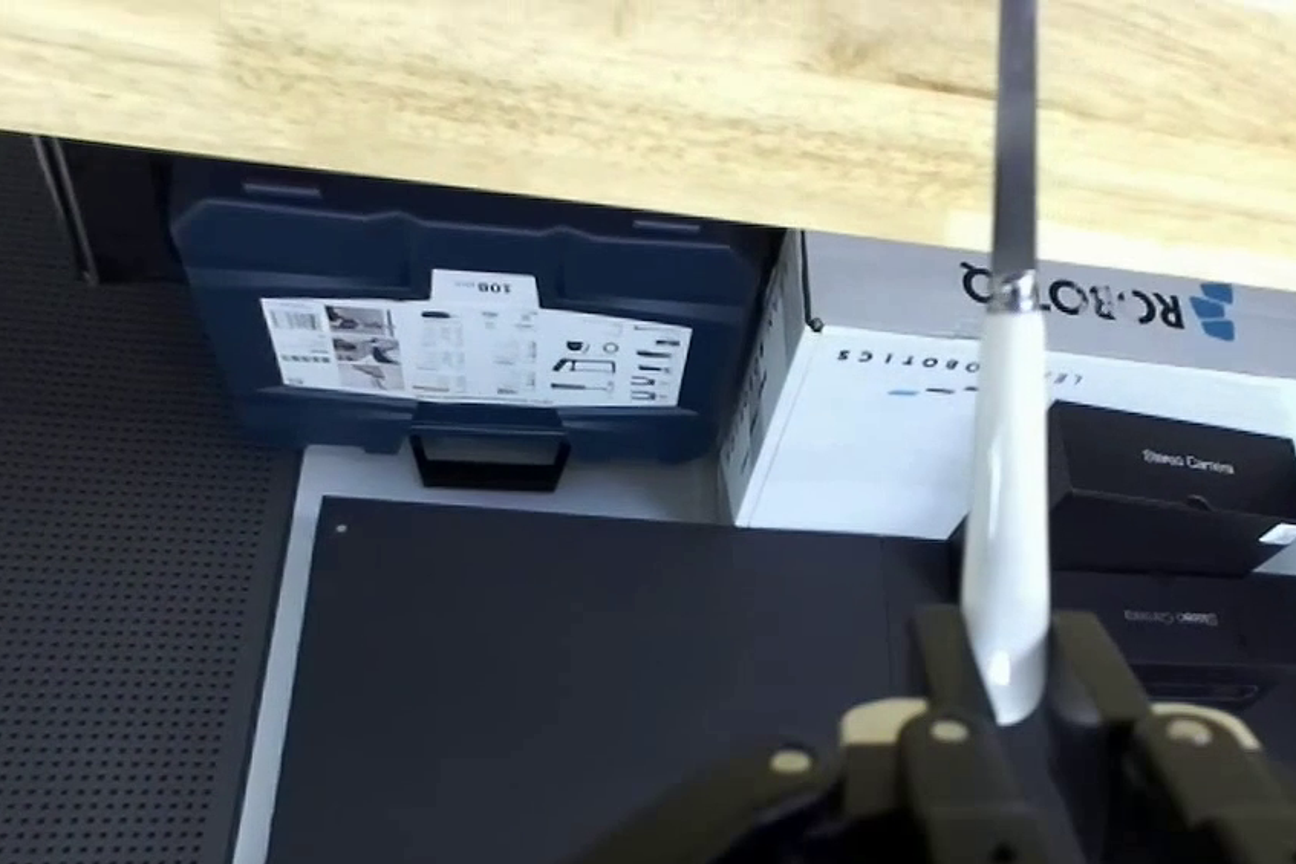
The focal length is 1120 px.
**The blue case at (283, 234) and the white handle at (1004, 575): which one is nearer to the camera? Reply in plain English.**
Weighing the blue case at (283, 234) against the white handle at (1004, 575) for camera distance, the nearer is the white handle.

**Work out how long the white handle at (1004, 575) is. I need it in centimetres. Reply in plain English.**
Tip to tip, the white handle at (1004, 575) measures about 5.8 centimetres.

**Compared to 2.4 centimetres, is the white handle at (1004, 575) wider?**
no

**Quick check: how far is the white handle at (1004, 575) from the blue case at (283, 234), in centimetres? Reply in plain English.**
The straight-line distance between the white handle at (1004, 575) and the blue case at (283, 234) is 67.9 centimetres.

